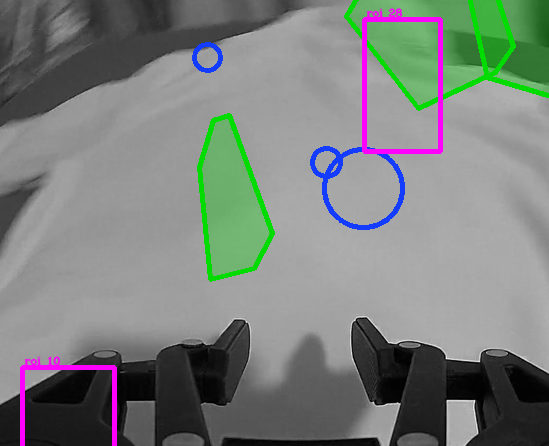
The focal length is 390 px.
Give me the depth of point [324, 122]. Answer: around 13.3 inches
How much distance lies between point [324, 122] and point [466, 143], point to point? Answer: around 4.8 inches
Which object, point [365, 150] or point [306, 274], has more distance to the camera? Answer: point [365, 150]
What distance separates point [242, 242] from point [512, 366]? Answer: around 7.7 inches
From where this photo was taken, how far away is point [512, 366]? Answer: around 3.1 inches
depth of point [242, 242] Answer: around 10.1 inches
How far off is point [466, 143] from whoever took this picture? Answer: around 11.3 inches
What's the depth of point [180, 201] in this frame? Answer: around 11.8 inches
